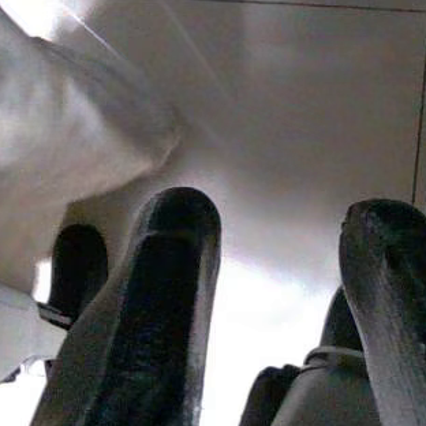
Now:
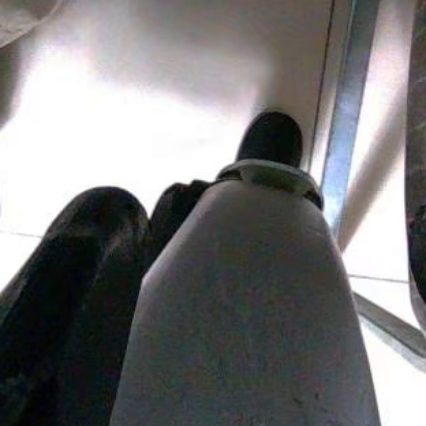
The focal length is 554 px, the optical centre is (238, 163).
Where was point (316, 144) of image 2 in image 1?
hidden
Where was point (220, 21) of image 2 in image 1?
[308, 183]
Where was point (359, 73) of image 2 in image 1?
out of view
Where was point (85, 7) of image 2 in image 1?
[186, 173]
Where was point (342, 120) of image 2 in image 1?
out of view
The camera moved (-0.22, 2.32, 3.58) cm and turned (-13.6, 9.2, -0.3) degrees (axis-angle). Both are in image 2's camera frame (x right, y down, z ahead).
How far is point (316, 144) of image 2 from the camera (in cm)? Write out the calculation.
In image 1: hidden, so can't triangulate
Estimated depth ≈ 59.0 cm
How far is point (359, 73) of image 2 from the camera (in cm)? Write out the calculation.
In image 1: out of view, so can't triangulate
Estimated depth ≈ 58.3 cm
